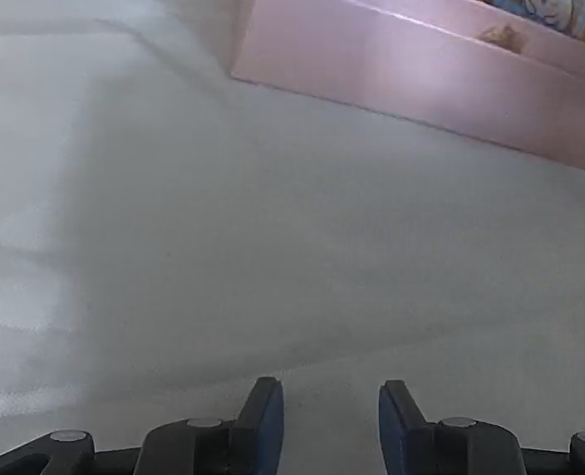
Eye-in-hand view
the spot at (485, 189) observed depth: 27.1 centimeters.
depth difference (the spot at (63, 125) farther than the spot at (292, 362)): 3.5 centimeters.
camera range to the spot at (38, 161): 20.2 centimeters.
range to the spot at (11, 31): 24.3 centimeters.
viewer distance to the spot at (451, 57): 26.0 centimeters.
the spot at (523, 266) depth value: 24.5 centimeters.
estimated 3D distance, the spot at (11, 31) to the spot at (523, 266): 24.1 centimeters.
